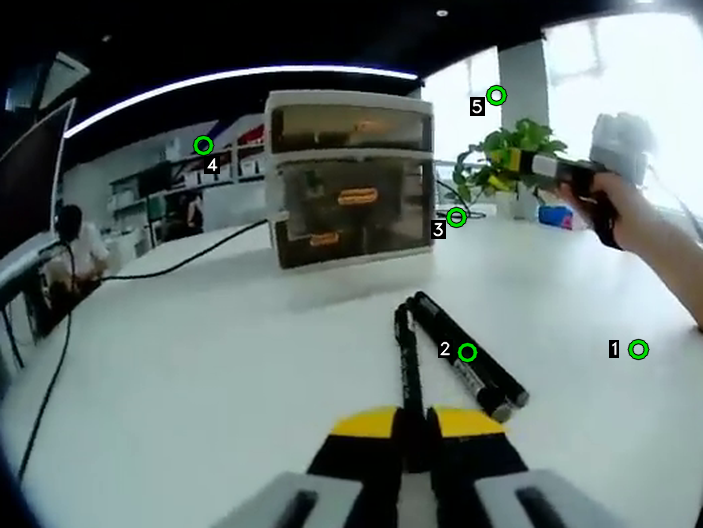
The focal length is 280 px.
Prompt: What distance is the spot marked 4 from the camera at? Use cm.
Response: 440.2 cm.

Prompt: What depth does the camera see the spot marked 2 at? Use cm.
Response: 14.4 cm.

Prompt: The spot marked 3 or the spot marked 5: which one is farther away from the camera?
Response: The spot marked 5.

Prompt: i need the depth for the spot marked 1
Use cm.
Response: 11.7 cm.

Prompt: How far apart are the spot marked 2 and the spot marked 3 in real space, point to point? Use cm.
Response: 74.4 cm.

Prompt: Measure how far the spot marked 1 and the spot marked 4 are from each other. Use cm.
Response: 573.0 cm.

